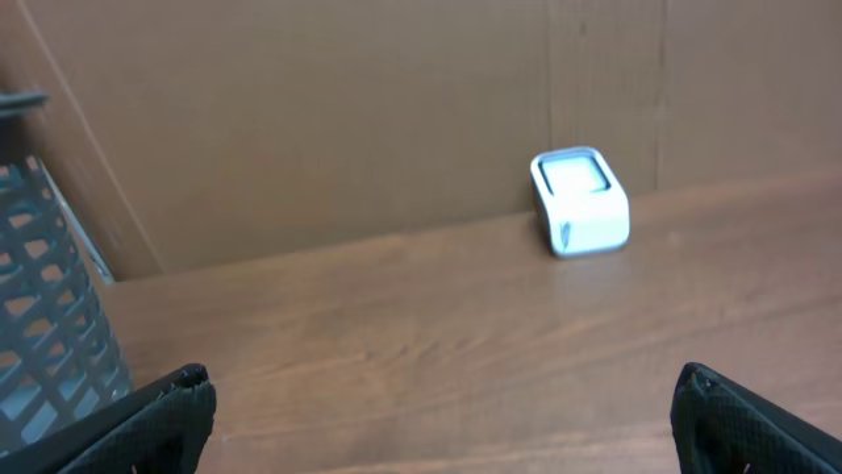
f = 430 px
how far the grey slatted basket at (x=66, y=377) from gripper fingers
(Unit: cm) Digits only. 32
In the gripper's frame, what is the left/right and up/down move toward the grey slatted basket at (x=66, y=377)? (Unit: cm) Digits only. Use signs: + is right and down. (-25, 14)
